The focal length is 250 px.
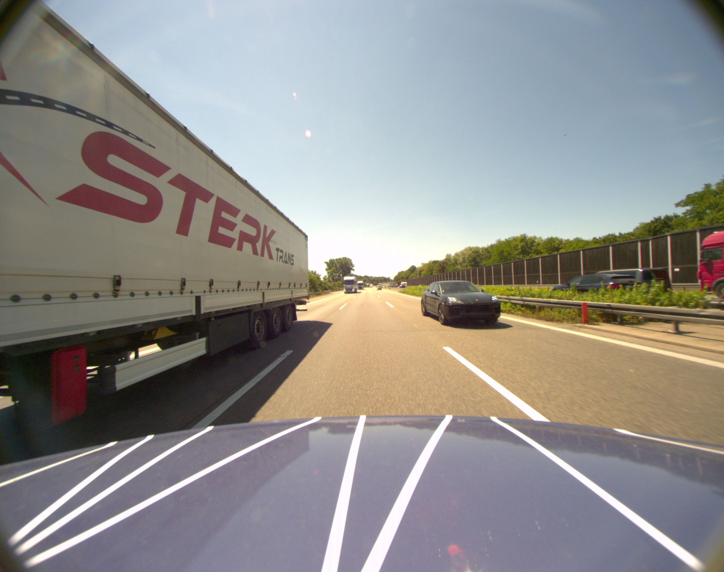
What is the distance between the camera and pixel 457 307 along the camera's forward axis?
461 inches

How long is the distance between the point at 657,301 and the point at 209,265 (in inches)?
460

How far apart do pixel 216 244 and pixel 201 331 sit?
1.58 metres

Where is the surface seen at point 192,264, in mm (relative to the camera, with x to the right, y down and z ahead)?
(-2712, -386, 4030)

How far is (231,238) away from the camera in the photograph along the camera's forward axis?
5142 millimetres

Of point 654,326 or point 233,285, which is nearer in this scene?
point 233,285

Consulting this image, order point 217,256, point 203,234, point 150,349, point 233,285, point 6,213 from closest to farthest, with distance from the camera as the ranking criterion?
point 6,213 → point 150,349 → point 203,234 → point 217,256 → point 233,285

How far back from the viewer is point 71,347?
2.36 metres

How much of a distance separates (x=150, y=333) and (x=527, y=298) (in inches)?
527

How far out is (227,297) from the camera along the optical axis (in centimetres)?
504

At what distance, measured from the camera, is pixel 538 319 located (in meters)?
10.3

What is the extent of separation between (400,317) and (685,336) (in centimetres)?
955

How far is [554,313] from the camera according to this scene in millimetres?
9743

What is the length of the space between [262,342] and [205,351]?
2627 millimetres

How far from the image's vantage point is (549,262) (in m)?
39.6

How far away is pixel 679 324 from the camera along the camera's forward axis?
5.87 meters

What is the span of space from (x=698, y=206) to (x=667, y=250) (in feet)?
27.7

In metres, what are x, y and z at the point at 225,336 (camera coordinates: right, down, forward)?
(-2.69, 0.93, 4.96)

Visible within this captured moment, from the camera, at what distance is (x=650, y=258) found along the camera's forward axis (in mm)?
25517

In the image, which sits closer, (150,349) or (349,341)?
(150,349)

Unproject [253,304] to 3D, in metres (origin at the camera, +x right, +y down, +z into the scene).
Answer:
(-2.67, 0.38, 6.14)

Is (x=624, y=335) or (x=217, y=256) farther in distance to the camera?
(x=624, y=335)

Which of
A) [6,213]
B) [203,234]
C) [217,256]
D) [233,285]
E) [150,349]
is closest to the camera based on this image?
[6,213]
